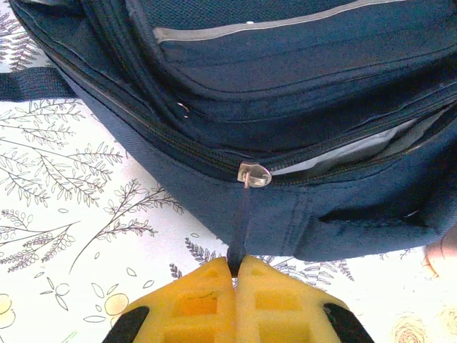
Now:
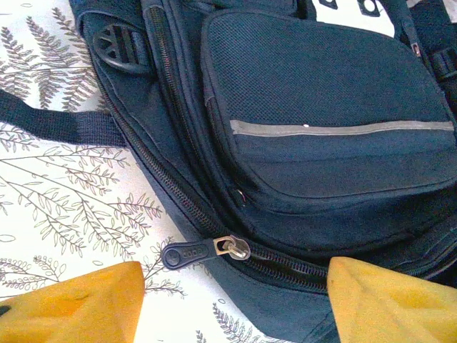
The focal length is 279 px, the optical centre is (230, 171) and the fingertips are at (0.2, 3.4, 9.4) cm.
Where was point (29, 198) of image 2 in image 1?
out of view
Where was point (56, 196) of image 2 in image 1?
[15, 155]
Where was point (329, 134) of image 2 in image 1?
[278, 26]
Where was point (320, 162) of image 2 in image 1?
[272, 57]
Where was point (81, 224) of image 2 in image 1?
[42, 178]
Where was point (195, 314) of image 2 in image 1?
[166, 250]
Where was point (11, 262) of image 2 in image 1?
out of view
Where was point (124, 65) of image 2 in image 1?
[47, 2]
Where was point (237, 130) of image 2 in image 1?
[162, 37]
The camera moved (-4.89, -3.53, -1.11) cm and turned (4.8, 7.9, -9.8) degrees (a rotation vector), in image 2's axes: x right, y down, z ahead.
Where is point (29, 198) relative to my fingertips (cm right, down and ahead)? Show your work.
In image 1: out of view, so can't triangulate
Depth ≈ 15.5 cm
Right of the camera = (x - centre x) × depth / focal length = (29 - 230) × 15.5 / 279 = -11.2 cm
Down from the camera = (y - centre y) × depth / focal length = (198 - 171) × 15.5 / 279 = 1.5 cm
From the fingertips = (right, down, depth) - fingertips = (-11.2, 1.5, 15.5) - (0.2, 3.4, 9.4) = (-11.4, -1.9, 6.1) cm
Between the fingers? no
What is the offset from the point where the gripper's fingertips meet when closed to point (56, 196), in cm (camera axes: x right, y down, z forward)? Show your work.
In image 1: (15, 155)
Lens distortion: small
Without the rotation = (15, 155) rotated by (-4.8, -7.9, 9.8) degrees = (-47, 133)
Parallax in x = -47 - 56 = -103 px
Pixels from centre = -47 - 230 = -277 px
Depth = (focal length × move right - pixels from centre × move ahead) / parallax = (279 × (-4.89) - (-277) × (-1.11)) / (-103) = (-1364.31 - 307.47) / (-103) = -1671.78 / (-103) = 16.2 cm
Right of the camera ≈ -10.3 cm
Down from the camera ≈ 1.4 cm
From the fingertips = (right, down, depth) - fingertips = (-10.3, 1.4, 16.2) - (0.2, 3.4, 9.4) = (-10.5, -2.0, 6.8) cm
Between the fingers? no
